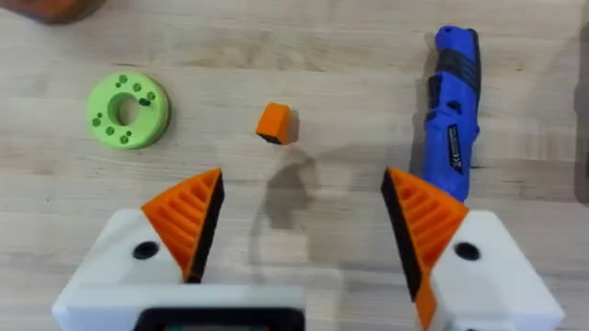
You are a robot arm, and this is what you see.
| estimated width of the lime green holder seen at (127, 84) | 93 mm |
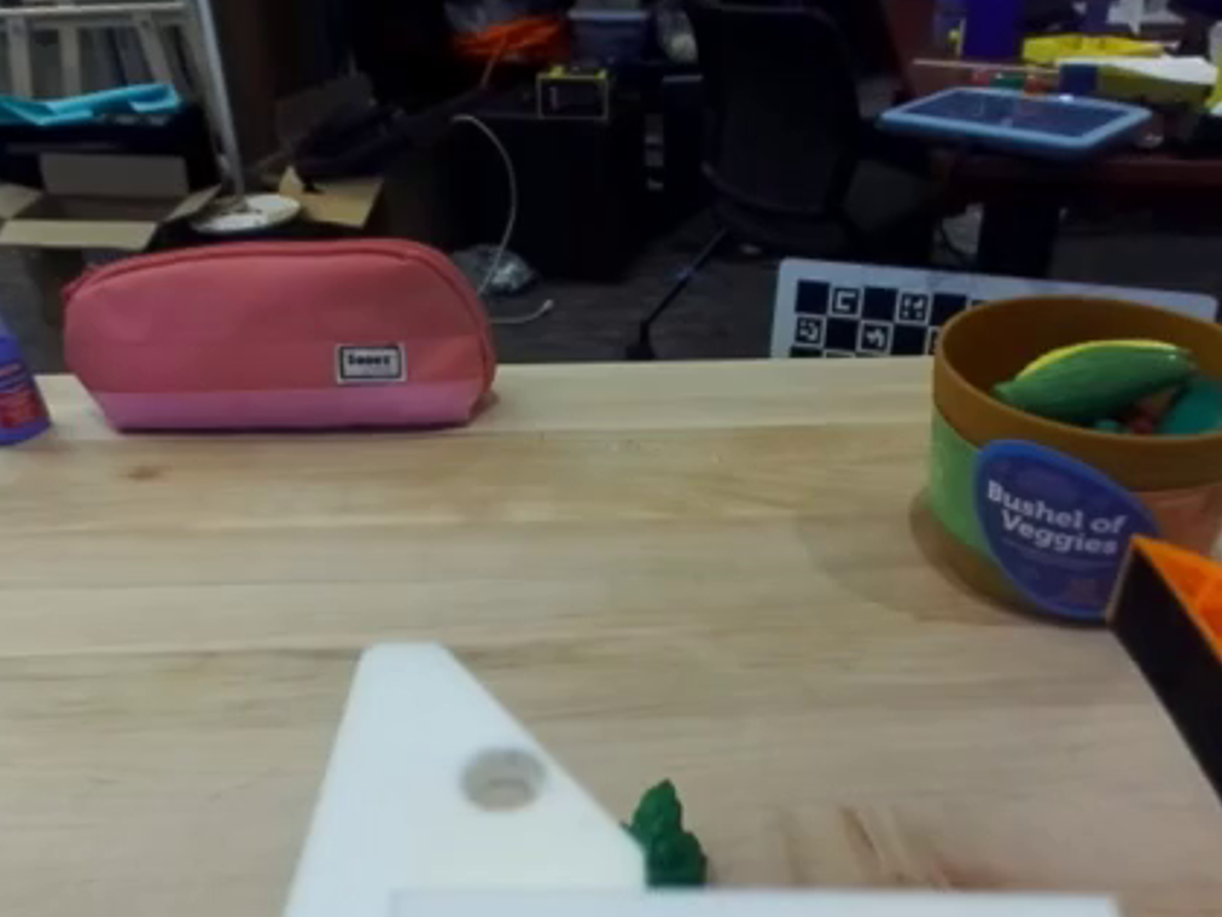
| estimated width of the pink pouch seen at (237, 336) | 101 mm |
